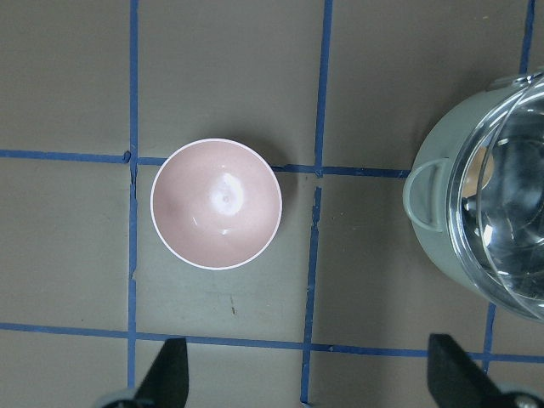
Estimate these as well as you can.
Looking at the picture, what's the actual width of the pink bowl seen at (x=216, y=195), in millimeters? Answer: 148mm.
